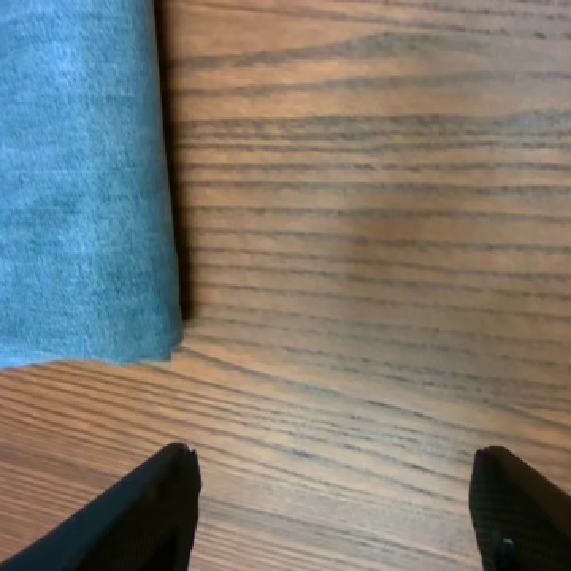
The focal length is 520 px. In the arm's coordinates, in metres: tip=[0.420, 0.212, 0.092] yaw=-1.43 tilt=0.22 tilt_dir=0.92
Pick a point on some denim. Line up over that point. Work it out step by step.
Denim: pixel (5, 254)
Where the gripper would land: (376, 308)
Offset right in the picture ≈ -0.138 m
Offset up in the picture ≈ 0.018 m
Picture right, in the arm's axes = (cos(yaw), sin(yaw)) = (cos(-1.43), sin(-1.43)) = (0.140, -0.990)
Picture up, in the arm's axes = (-sin(yaw), cos(yaw)) = (0.990, 0.140)
Move = offset right × picture right + offset up × picture up = -0.138 × (0.140, -0.990) + 0.018 × (0.990, 0.140) = (-0.002, 0.139) m
Target = tip + move = (0.420, 0.212) + (-0.002, 0.139) = (0.418, 0.351) m
Distance to move = √((-0.002)² + 0.139²) = 0.139 m
Lined up before the move (within 0.02 m)? 0.139 ≥ 0.02, so no
